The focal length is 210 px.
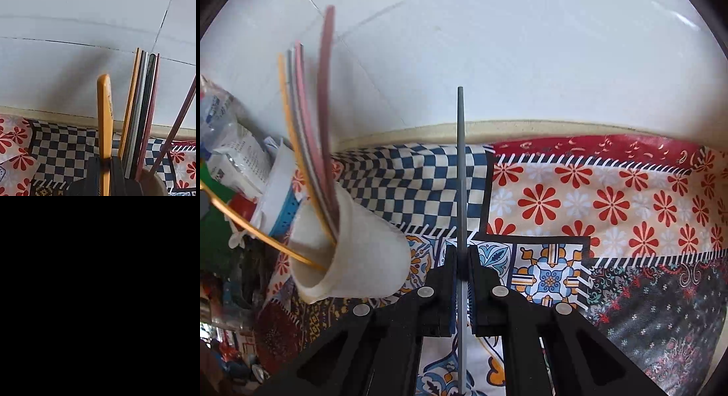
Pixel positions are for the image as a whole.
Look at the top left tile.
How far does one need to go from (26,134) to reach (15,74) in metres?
0.116

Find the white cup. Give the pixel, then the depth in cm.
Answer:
[158,185], 21.4 cm

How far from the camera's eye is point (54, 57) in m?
0.251

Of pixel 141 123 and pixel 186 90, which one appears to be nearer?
pixel 141 123

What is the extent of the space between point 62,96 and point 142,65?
0.138m

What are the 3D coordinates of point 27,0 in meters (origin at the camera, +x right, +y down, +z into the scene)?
(-0.076, -0.106, 0.197)

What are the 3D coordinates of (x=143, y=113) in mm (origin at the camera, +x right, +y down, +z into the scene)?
(46, 15, 210)

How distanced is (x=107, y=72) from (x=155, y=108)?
0.100 metres

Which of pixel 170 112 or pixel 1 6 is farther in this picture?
pixel 170 112

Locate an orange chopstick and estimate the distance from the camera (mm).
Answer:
(104, 123), 116 mm

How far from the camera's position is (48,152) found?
32.1cm

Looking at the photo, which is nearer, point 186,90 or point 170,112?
point 186,90

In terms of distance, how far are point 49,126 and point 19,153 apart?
0.236 ft

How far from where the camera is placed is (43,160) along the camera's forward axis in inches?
12.14

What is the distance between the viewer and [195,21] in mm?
205

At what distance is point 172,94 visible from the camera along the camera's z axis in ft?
0.943

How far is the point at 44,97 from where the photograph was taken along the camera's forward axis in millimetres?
300

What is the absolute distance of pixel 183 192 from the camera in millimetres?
300

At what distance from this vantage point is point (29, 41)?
23.5cm
